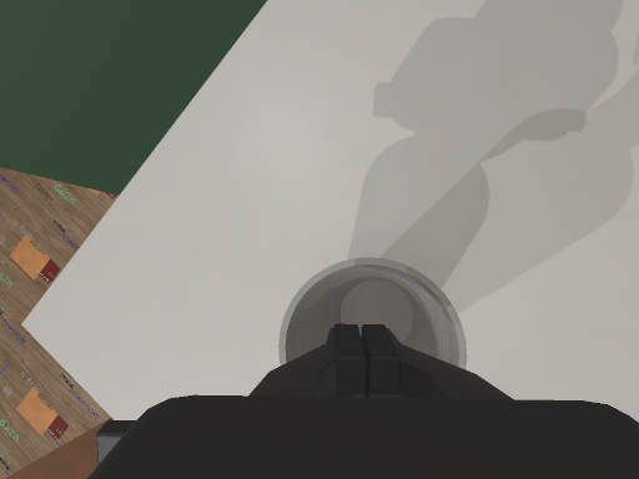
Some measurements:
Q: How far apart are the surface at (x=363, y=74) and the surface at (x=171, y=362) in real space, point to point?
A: 0.256 meters
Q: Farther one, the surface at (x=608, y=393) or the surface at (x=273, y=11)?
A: the surface at (x=273, y=11)
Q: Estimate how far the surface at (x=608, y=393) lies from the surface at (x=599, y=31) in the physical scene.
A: 0.234 meters
